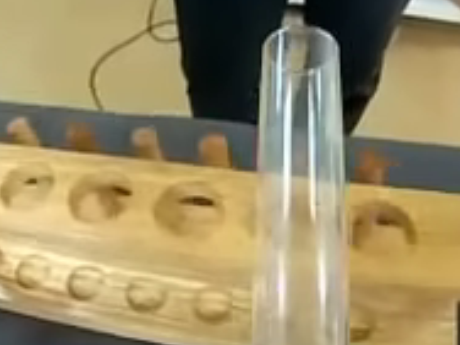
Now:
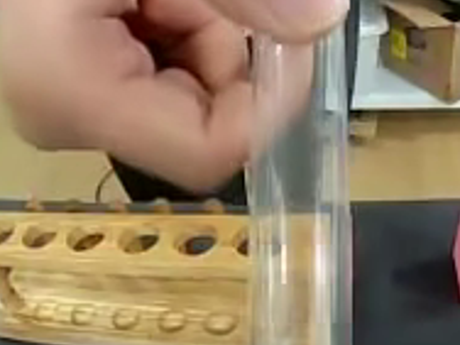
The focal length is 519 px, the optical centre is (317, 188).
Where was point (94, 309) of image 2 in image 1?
[85, 274]
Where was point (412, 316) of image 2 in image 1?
out of view
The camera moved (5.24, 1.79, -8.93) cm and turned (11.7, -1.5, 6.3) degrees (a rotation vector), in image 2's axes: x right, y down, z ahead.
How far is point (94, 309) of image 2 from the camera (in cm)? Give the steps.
Same point in image 1: (85, 274)
Lens distortion: too large to triangulate
Depth by eye ≈ 29.6 cm
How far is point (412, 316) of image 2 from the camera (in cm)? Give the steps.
Same point in image 1: out of view, so can't triangulate
Depth by eye ≈ 30.2 cm
